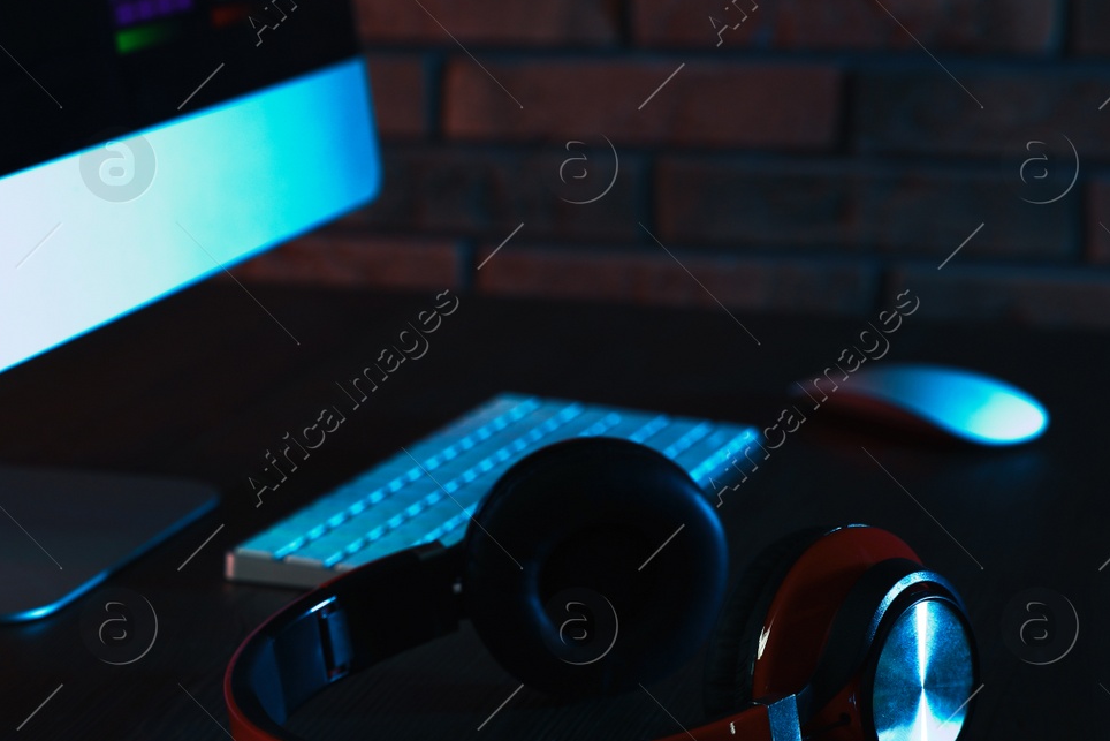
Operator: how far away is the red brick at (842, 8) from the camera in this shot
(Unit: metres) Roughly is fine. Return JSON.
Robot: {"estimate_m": 1.3}
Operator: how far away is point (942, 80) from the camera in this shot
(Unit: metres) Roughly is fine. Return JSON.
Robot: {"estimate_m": 1.3}
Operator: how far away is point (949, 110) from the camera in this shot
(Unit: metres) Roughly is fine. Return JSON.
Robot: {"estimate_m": 1.3}
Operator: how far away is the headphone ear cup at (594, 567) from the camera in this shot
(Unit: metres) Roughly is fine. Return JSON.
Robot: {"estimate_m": 0.6}
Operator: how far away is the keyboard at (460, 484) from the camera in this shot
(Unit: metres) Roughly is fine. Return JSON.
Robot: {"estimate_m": 0.8}
